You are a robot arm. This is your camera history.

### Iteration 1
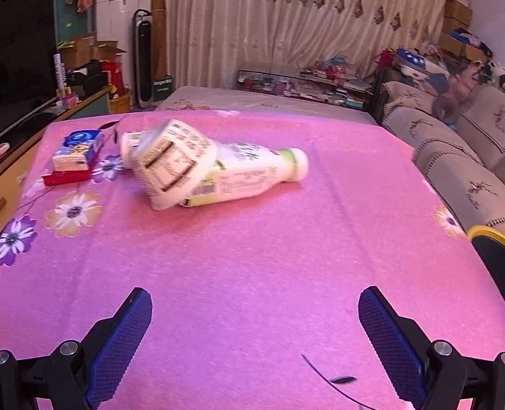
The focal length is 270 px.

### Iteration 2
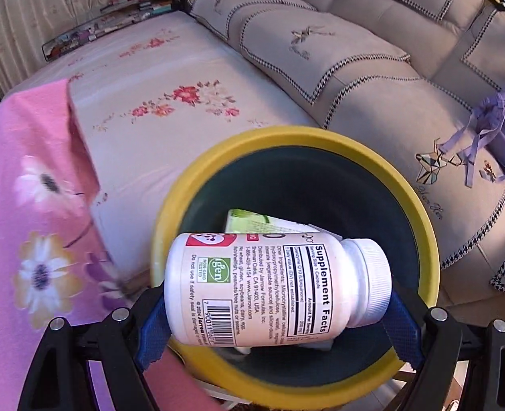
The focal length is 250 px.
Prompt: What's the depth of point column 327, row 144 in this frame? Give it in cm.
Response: approx. 22.0 centimetres

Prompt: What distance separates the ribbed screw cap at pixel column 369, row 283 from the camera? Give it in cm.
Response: approx. 8.4 centimetres

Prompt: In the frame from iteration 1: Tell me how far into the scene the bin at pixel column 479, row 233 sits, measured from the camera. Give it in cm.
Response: approx. 37.0 centimetres

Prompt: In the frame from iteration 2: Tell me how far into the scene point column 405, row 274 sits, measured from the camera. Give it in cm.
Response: approx. 18.7 centimetres

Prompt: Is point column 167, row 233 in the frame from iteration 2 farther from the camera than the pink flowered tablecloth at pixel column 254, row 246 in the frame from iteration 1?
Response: nope

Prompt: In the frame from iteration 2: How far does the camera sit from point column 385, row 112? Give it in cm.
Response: approx. 58.3 centimetres

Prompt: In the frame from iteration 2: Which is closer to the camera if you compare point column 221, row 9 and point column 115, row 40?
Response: point column 221, row 9

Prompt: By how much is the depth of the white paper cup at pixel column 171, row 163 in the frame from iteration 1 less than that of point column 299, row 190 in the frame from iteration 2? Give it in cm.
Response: 4.9 centimetres

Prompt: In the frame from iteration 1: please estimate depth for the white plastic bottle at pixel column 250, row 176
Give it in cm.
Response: approx. 26.3 centimetres

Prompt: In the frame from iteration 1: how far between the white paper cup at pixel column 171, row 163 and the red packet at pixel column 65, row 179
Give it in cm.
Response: approx. 17.2 centimetres

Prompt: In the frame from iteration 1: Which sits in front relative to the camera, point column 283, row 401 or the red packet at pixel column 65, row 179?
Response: point column 283, row 401

